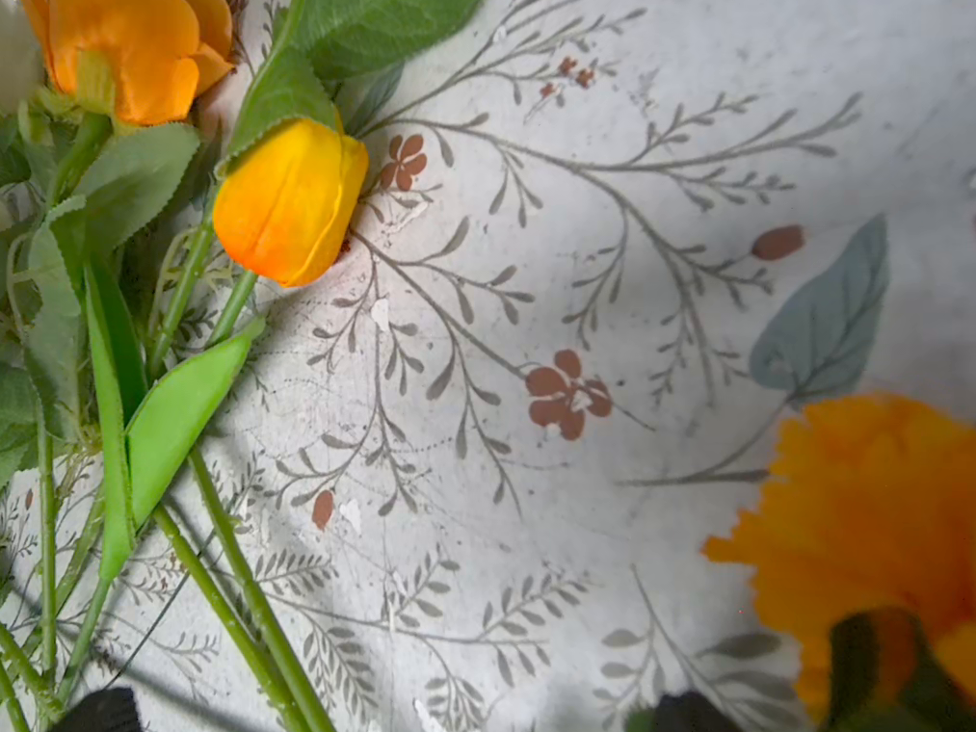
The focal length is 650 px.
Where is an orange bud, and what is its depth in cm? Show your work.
Pixel: (289, 192)
Edges: (232, 172), (348, 225)
Size in pixels = √((348 - 232)² + (225 - 172)²) = 128 px
Actual size ≈ 3.2 cm
Distance from the camera = focal length × actual size / size in pixels = 650 × 3.2 / 128 = 16.2 cm
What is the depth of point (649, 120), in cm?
13.9
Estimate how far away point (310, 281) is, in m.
0.183
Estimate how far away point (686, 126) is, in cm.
13.4
